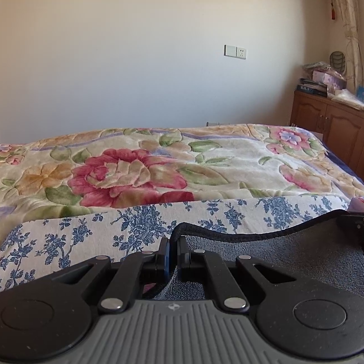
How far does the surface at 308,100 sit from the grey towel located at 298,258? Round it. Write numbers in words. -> One hundred fifty-nine centimetres.
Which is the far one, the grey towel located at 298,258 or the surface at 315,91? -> The surface at 315,91.
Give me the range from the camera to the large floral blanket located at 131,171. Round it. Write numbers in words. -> Forty-six centimetres.
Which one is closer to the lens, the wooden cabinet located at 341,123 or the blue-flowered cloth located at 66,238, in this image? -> The blue-flowered cloth.
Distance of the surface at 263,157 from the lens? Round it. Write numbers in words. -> Fifty-seven centimetres.
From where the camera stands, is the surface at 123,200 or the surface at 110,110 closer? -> The surface at 123,200.
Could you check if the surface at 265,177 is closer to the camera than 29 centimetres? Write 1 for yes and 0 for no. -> 0
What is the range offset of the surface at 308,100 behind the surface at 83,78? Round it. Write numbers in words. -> Eighteen centimetres.
